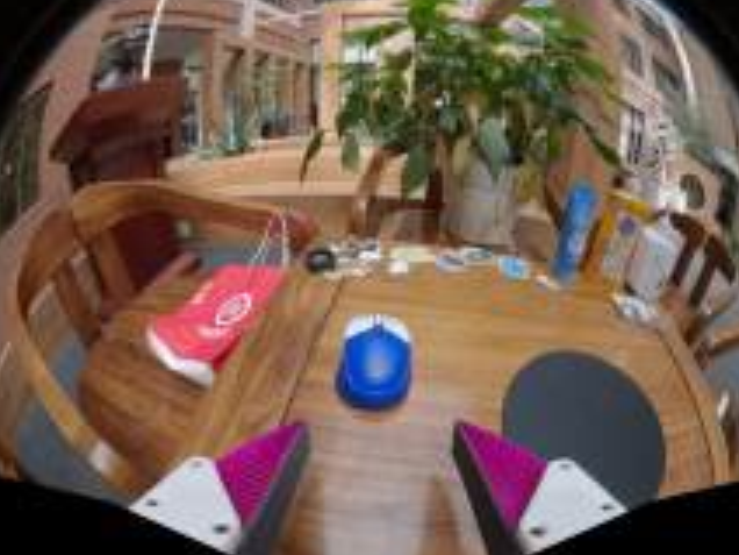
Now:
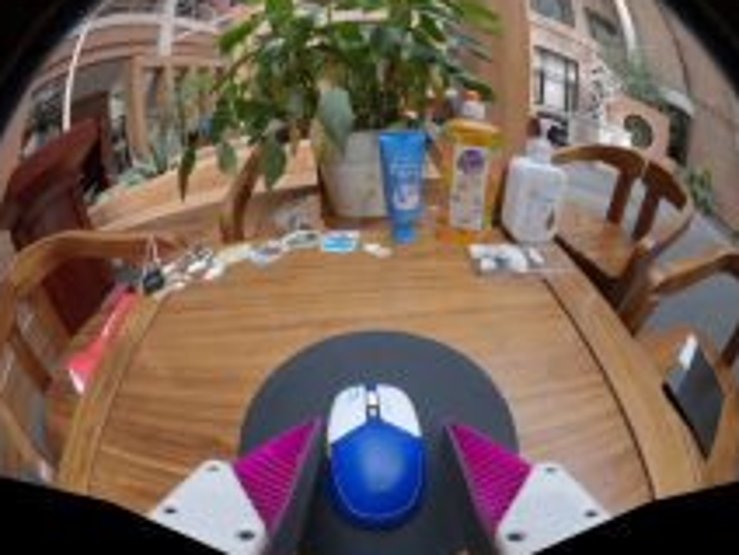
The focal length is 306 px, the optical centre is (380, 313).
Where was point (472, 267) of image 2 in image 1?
[616, 311]
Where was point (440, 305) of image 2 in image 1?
[607, 338]
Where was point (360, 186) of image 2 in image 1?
[485, 213]
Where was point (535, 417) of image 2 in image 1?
[667, 423]
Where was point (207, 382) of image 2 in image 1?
[445, 379]
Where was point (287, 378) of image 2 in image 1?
[528, 382]
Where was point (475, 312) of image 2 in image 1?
[628, 348]
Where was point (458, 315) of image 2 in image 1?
[619, 349]
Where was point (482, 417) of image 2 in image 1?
[647, 420]
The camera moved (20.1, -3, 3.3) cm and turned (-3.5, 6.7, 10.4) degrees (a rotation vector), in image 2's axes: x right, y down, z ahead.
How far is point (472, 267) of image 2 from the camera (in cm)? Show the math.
Same point in image 1: (616, 311)
Lens distortion: too large to triangulate
Estimated depth ~ 38.1 cm
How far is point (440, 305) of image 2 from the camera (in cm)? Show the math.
Same point in image 1: (607, 338)
Lens distortion: too large to triangulate
Estimated depth ~ 32.7 cm
